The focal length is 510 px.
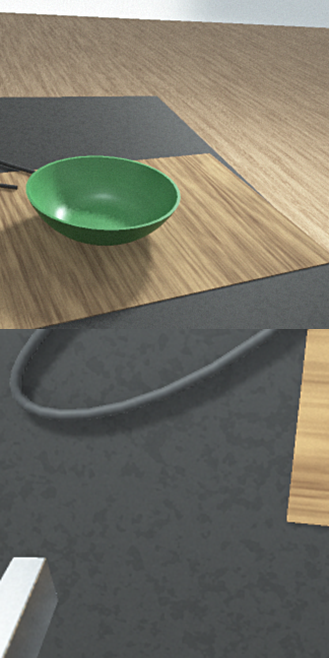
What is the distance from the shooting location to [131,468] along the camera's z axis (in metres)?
0.235

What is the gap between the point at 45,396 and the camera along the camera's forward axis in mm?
234

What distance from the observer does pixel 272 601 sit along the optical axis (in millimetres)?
239

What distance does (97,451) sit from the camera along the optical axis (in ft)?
0.774

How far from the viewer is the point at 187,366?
0.215 meters
